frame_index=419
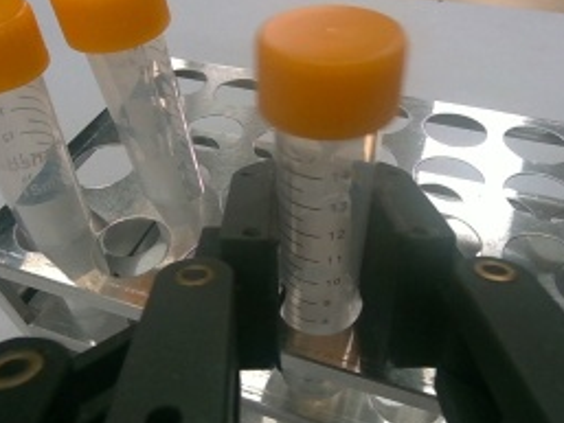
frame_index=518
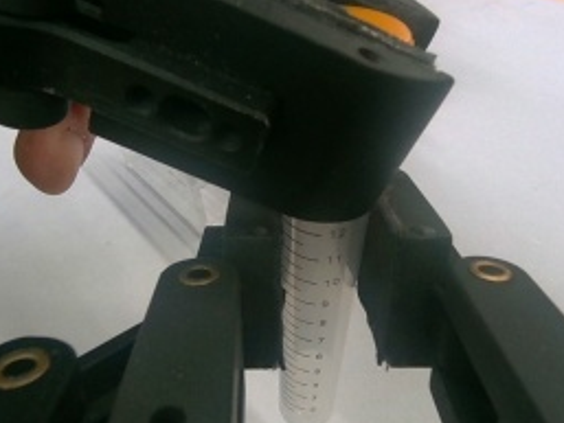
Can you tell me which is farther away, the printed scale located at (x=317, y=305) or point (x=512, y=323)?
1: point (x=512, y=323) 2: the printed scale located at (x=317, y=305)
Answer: 2
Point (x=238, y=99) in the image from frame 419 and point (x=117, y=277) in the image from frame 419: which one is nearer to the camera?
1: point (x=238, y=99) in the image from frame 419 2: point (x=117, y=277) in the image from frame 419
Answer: 2
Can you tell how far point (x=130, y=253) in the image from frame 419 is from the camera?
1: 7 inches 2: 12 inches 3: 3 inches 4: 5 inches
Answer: 4
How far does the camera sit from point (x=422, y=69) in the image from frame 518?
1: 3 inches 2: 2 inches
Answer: 1
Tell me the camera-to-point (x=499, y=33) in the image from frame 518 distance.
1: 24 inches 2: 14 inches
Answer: 2
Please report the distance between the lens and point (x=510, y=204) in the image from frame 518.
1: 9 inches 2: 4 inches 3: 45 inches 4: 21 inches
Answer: 1
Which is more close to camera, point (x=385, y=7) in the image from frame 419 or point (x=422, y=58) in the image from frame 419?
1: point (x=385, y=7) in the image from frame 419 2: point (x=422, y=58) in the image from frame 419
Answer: 2
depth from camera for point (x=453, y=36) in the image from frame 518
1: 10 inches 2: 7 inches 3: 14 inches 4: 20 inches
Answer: 3
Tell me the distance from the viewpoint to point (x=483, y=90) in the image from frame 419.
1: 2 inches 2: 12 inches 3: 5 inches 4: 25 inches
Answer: 2
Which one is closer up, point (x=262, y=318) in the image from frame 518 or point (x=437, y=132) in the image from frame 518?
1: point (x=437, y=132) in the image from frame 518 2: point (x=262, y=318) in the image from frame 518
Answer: 2
